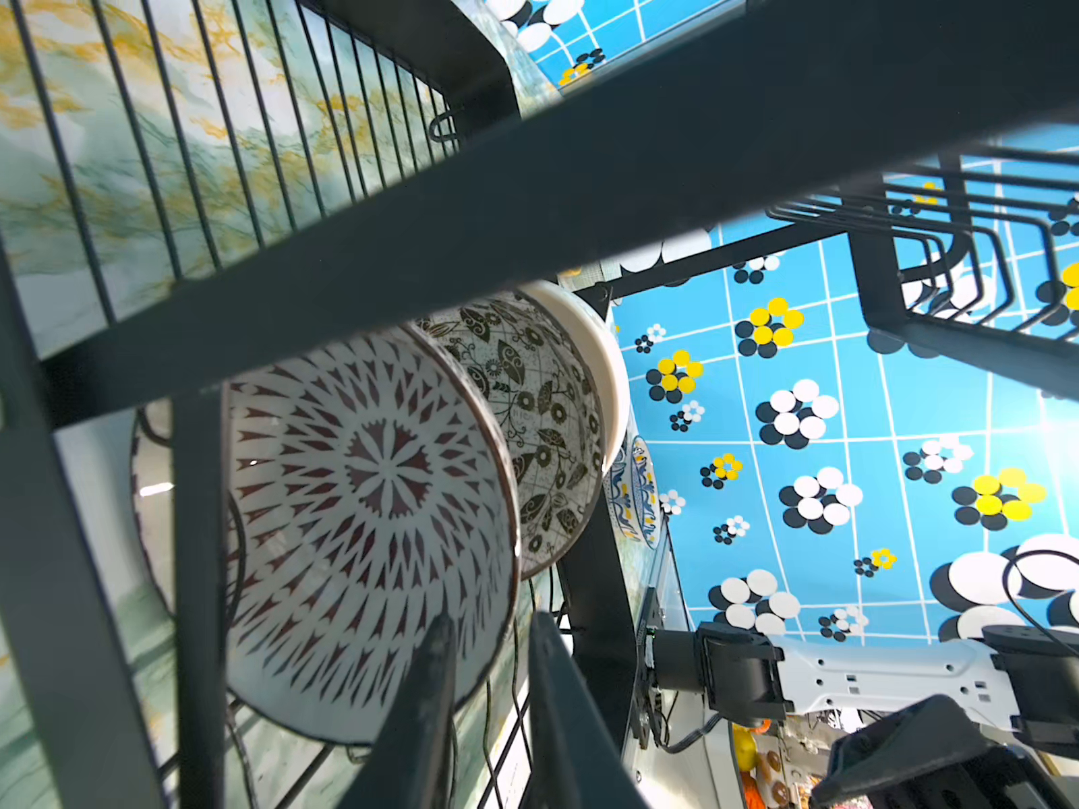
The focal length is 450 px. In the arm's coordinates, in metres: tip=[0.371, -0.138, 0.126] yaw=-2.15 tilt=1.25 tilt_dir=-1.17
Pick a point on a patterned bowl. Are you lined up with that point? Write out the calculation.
Patterned bowl: pixel (370, 520)
Going straight down, the gripper lands at: (232, 629)
Error right in the image: about 0.022 m
Error up in the image: about 0.030 m
Image right, in the arm's axes = (cos(yaw), sin(yaw)) = (cos(-2.15), sin(-2.15)) = (-0.547, -0.837)
Image up, in the arm's axes = (-sin(yaw), cos(yaw)) = (0.837, -0.547)
Move = error right * image right + error up * image up = 0.022 * (-0.547, -0.837) + 0.030 * (0.837, -0.547) = (0.013, -0.035) m
Target = tip + move = (0.371, -0.138) + (0.013, -0.035) = (0.384, -0.173) m
Length of the move = sqrt(0.013^2 + (-0.035)^2) = 0.037 m
Lined up (within 0.02 m)? 0.037 >= 0.02, so no
